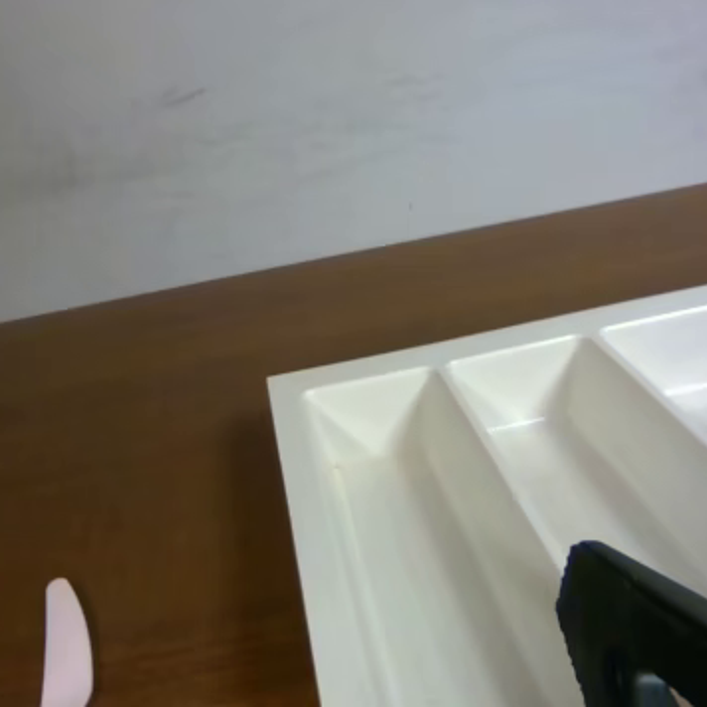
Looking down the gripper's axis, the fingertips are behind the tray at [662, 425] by 17 centimeters.
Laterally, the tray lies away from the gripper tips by 18 centimeters to the right.
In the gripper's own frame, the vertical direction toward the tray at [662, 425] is down.
